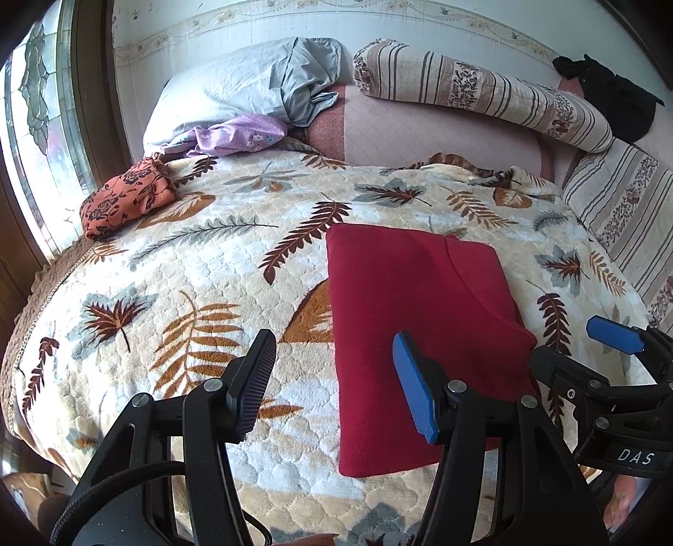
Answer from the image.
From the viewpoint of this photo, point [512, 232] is 15.9 in away.
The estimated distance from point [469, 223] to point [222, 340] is 16.9 in.
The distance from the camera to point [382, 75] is 18.4 in.
